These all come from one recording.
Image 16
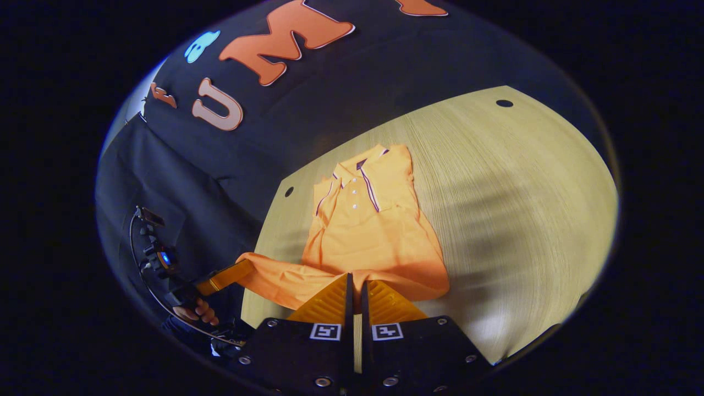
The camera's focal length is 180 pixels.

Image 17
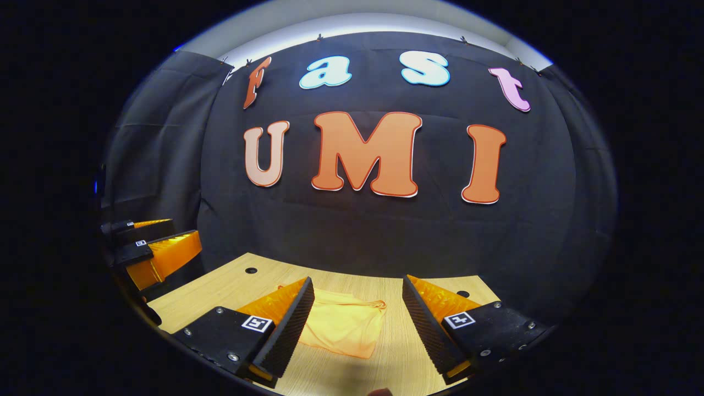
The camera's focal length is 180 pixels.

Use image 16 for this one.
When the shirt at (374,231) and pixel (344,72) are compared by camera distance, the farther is pixel (344,72).
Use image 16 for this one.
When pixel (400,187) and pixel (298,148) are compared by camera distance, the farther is pixel (298,148).
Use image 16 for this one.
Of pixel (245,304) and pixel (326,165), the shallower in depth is pixel (245,304).
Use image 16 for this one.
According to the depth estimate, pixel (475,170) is 24.6cm from the camera.
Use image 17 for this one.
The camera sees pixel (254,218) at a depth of 69.2cm.
